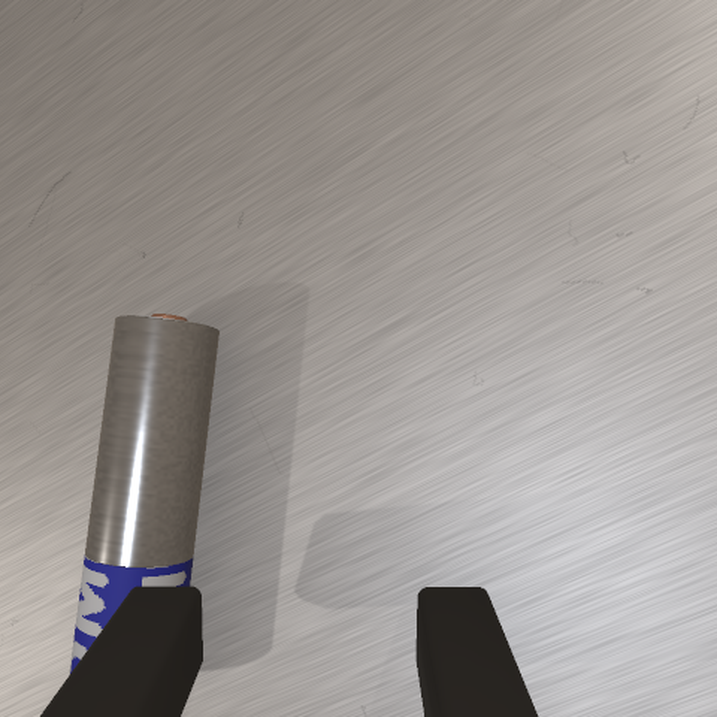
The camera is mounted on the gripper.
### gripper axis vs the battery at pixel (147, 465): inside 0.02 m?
no

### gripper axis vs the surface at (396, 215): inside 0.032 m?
no

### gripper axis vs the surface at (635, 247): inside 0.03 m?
no

